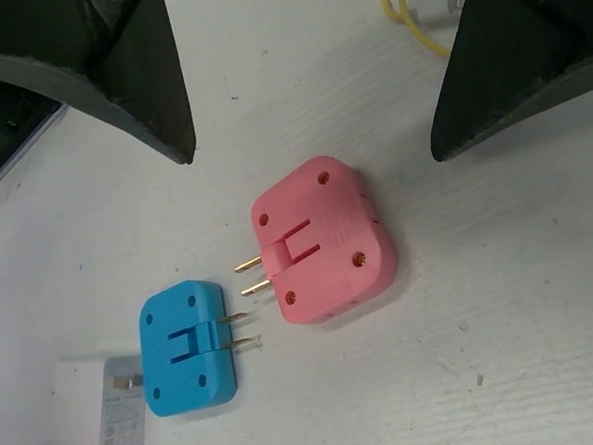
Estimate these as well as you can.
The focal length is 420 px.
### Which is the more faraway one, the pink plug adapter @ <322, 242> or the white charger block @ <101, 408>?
the white charger block

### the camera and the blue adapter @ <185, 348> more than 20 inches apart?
no

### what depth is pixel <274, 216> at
approximately 8 inches

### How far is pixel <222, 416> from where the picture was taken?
approximately 8 inches

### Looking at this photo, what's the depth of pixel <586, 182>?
approximately 5 inches

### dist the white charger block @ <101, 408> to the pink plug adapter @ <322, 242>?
approximately 6 inches

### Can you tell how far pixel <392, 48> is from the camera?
approximately 8 inches

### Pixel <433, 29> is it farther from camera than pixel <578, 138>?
yes

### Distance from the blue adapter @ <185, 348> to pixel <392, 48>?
approximately 7 inches

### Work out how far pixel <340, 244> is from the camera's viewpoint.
approximately 7 inches

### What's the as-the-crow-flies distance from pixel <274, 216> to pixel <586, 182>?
approximately 5 inches

